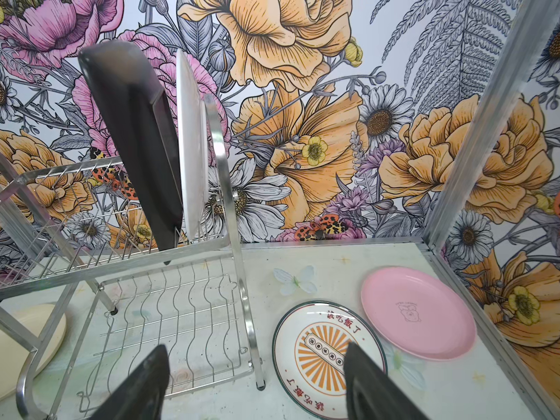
[request] The sunburst plate at pixel (326, 356) — depth (meters)? Just the number.
[reply] 0.439
[request] Estimate the camera's range to point (458, 111). (in meters) Just the number.
[reply] 0.550
[request] Would point (528, 267) be farther from the viewpoint than point (131, 164)?
[reply] Yes.
[request] What's the distance from my viewpoint to point (48, 127) (meters)? Just the number.
[reply] 0.505
